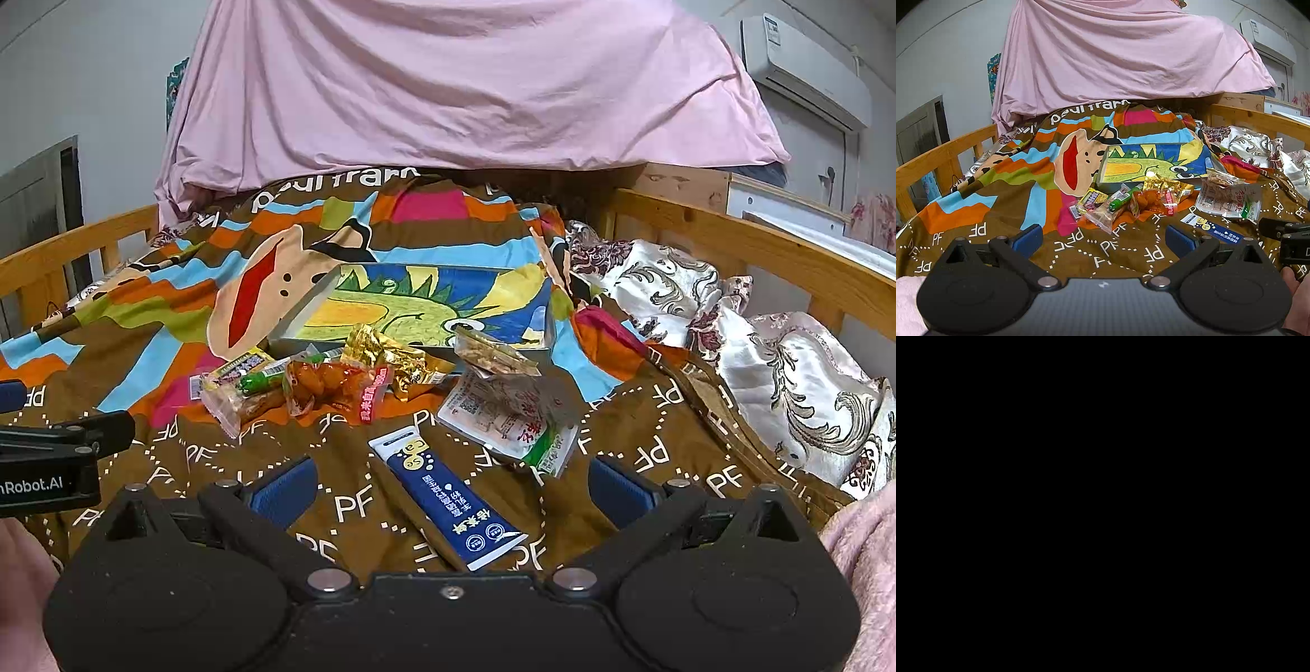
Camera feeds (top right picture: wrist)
<question>The green stick at (1125, 199) further away than the spot at (1037, 107)? Answer yes or no.</question>
<answer>No.</answer>
<question>The spot at (1231, 207) further away than the spot at (1260, 149)? Answer yes or no.</question>
<answer>No.</answer>
<question>The spot at (1059, 76) further away than the spot at (1007, 295)? Answer yes or no.</question>
<answer>Yes.</answer>
<question>The spot at (1120, 62) further away than the spot at (1235, 101)? Answer yes or no.</question>
<answer>Yes.</answer>
<question>Taking depth into account, what's the distance between the green stick at (1125, 199) and the spot at (1007, 295) (centimetres)?</question>
<answer>It comes to 34.8 centimetres.</answer>
<question>What's the spatial distance between the spot at (1120, 62) and the spot at (1235, 101) (centimetres)?</question>
<answer>I'd say 58.2 centimetres.</answer>
